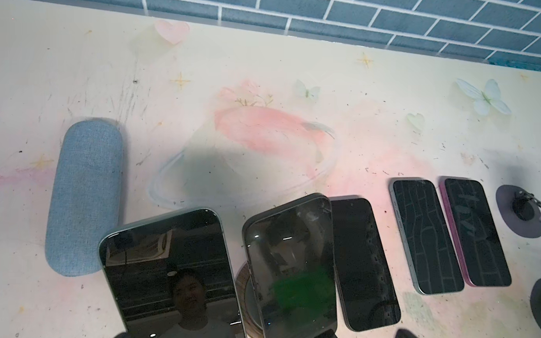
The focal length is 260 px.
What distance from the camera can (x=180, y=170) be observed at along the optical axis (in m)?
0.329

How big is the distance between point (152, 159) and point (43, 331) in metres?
0.194

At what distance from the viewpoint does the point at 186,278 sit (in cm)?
15.9

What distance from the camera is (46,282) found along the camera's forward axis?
0.247 meters

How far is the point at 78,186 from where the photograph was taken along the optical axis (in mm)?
262

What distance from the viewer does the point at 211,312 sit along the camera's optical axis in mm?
168

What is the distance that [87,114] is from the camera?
1.096 ft

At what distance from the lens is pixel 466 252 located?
365mm

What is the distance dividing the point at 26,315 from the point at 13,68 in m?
0.292

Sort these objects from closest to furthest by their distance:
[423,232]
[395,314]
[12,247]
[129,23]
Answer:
[12,247] → [395,314] → [423,232] → [129,23]

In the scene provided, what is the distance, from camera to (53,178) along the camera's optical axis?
291 millimetres

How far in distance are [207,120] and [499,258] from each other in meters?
0.450

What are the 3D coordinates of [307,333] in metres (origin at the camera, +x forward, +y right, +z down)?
(0.229, 0.034, 0.140)

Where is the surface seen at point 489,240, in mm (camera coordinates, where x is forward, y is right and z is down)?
(382, 315, 98)

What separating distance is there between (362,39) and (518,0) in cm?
26.3

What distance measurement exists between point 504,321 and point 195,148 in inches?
18.19

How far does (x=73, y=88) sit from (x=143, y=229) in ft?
0.996

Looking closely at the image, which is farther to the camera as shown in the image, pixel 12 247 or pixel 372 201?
pixel 372 201

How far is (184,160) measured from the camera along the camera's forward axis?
0.336 meters

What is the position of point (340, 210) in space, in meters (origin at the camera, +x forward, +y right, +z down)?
(0.349, 0.093, 0.053)

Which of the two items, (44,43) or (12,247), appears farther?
(44,43)

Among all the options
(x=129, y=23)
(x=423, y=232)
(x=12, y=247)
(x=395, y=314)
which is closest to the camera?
(x=12, y=247)

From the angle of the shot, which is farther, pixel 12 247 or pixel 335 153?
pixel 335 153
